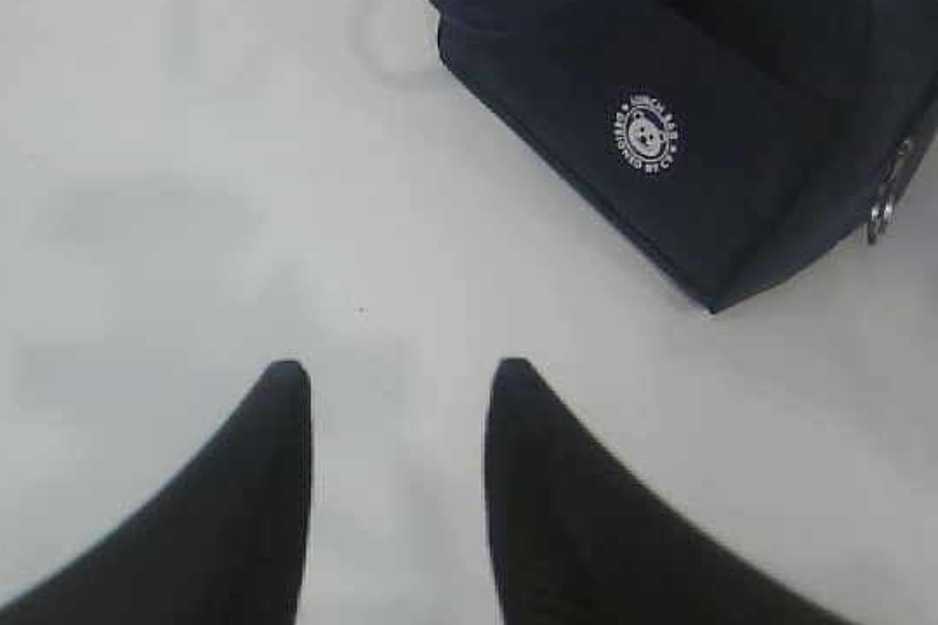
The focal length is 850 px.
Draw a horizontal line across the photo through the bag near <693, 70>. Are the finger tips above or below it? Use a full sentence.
In the photo, the finger tips are below the bag near <693, 70>.
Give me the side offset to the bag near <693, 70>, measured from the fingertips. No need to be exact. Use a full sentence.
The lateral move that lines the hand up with the bag near <693, 70> is 12 centimetres to the right.
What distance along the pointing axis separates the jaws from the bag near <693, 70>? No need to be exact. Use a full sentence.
Measured along the approach axis, the fingertips are short of the bag near <693, 70> by 23 centimetres.
